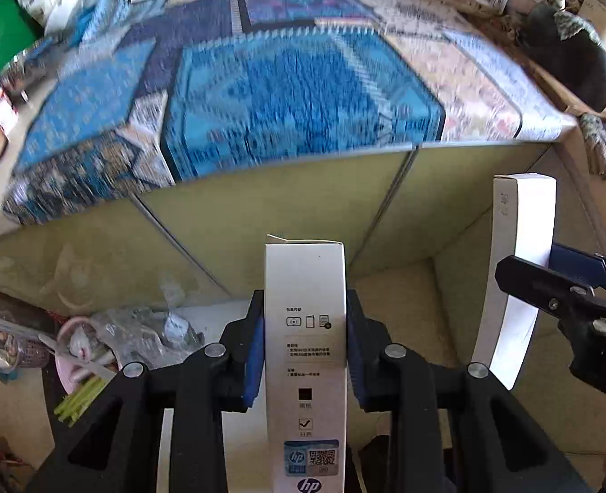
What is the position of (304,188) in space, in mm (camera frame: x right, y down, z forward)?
(2, -77, 362)

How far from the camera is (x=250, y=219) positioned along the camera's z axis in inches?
16.17

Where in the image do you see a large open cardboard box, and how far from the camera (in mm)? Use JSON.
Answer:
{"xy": [459, 281], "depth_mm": 752}

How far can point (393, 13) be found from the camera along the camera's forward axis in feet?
1.094

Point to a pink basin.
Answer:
(75,371)

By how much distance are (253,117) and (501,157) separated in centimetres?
42.3

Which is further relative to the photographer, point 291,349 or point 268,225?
point 268,225

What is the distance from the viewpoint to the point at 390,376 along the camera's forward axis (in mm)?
71

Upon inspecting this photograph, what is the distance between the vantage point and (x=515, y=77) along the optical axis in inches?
11.18

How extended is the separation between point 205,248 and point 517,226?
1.501 feet

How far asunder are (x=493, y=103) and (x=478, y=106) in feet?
0.098

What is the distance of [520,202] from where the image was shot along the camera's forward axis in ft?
0.341

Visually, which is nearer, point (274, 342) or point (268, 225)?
point (274, 342)

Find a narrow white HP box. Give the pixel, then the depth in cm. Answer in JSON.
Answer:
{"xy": [306, 371], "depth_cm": 9.3}

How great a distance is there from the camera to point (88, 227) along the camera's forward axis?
31.7 centimetres

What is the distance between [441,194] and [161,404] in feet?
1.695

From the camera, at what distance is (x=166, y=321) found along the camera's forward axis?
74.2 centimetres

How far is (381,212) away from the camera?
1.587 feet

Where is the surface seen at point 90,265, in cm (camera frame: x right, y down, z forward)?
(-41.3, 4.3, 42.1)

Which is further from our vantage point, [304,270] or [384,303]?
[384,303]
